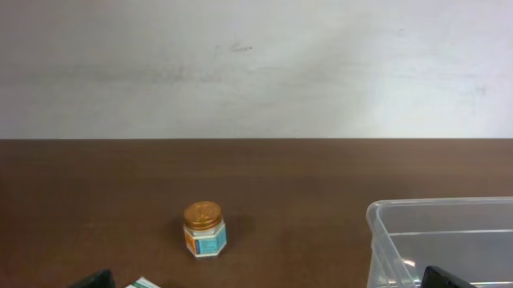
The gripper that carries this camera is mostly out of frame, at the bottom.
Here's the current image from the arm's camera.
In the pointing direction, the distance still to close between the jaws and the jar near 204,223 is 20 cm.
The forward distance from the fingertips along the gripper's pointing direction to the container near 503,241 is 16 cm.
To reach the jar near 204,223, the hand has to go left.
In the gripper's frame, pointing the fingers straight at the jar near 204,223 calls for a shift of 7 cm to the left and 12 cm down.
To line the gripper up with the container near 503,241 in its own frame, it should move 22 cm to the right and 11 cm down.
